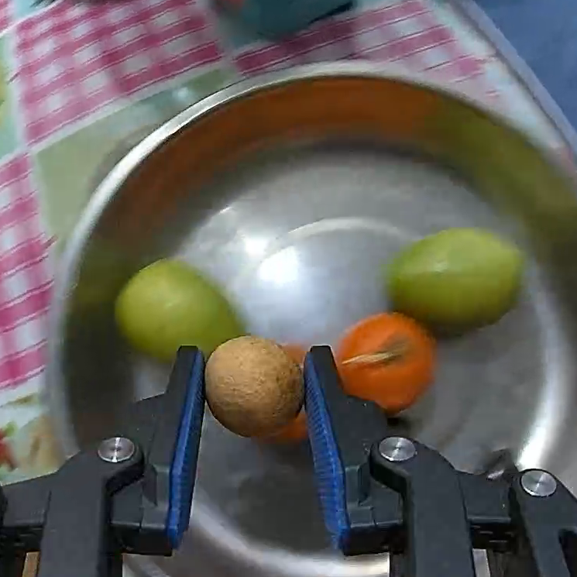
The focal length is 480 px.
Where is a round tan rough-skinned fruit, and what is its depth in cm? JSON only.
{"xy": [252, 382], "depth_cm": 11.4}
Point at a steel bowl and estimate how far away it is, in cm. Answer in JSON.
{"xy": [287, 187], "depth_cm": 21.2}
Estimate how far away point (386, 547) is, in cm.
6.6
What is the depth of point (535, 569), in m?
0.048
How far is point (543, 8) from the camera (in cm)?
23.5
